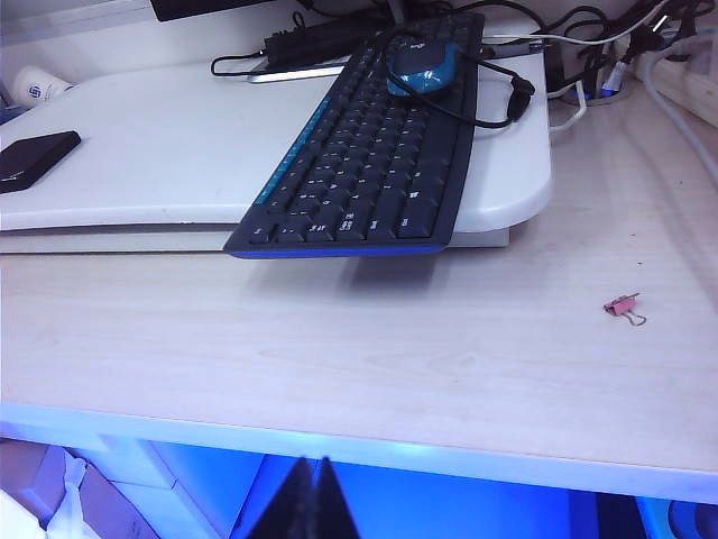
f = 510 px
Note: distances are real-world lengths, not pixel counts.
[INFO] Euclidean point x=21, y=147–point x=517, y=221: 21.7 inches.
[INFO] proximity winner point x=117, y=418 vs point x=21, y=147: Point x=117, y=418.
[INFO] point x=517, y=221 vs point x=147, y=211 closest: Point x=517, y=221.
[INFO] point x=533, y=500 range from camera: 38.1 inches.
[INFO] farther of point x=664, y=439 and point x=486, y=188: Point x=486, y=188.
